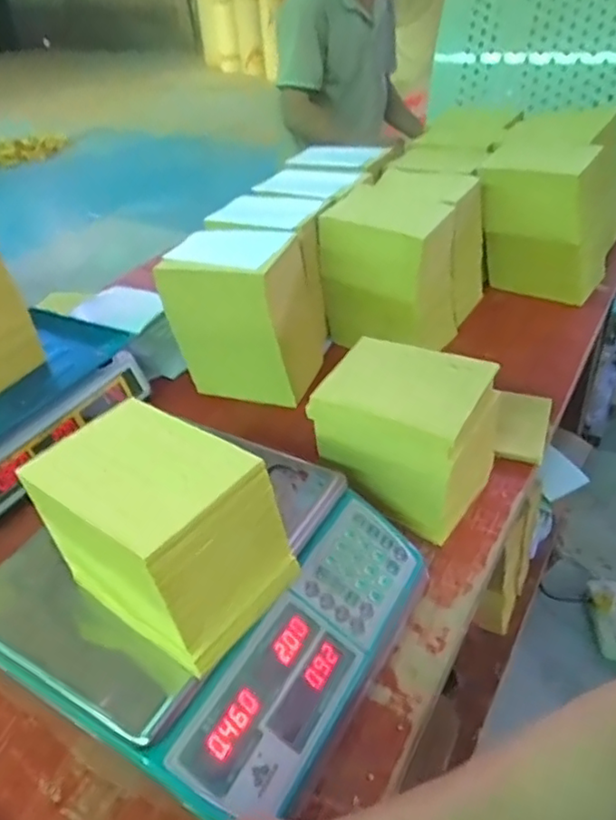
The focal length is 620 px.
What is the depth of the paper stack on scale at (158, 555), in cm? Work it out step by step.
Endpoints: (69, 435), (260, 616)
Actual size ≈ 21.4 cm
Size in the image = √((260 - 69)² + (616 - 435)²) = 263 px
Depth = focal length × actual size / size in the image = 620 × 21.4 / 263 = 50.4 cm
